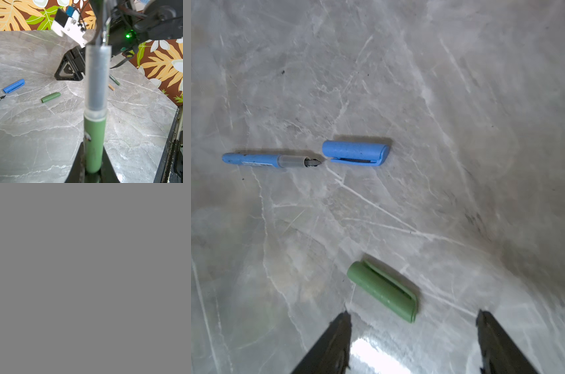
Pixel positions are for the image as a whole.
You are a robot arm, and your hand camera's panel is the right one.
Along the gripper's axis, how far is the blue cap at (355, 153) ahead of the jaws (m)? 0.112 m.
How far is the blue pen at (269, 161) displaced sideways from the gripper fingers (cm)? Left by 13.3 cm.
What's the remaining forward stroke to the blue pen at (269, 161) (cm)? 13.7 cm.
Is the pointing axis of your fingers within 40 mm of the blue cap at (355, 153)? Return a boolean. False
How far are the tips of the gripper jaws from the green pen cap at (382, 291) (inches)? 2.7 in.
